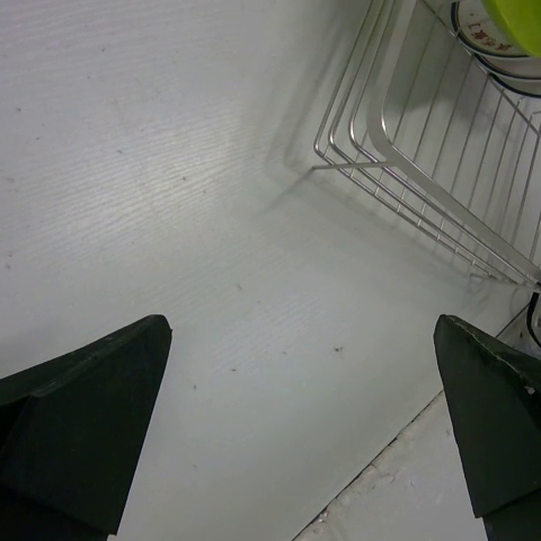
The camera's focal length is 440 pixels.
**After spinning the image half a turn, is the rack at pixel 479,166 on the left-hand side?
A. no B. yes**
B. yes

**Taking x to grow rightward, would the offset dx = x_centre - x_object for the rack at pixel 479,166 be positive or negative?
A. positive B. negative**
B. negative

